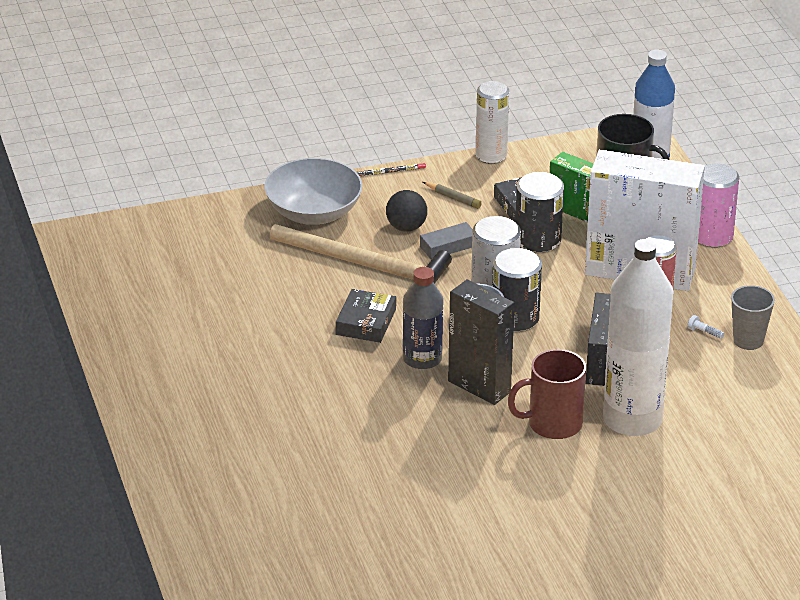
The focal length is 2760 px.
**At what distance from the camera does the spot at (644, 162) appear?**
The camera is 4.2 meters from the spot at (644, 162).

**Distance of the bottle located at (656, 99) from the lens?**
4.5 meters.

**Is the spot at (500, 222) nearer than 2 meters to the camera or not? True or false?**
false

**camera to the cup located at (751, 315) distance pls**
Close to 4.1 meters.

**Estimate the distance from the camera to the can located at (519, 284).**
Maybe 4.1 meters.

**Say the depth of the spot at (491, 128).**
Close to 4.5 meters.

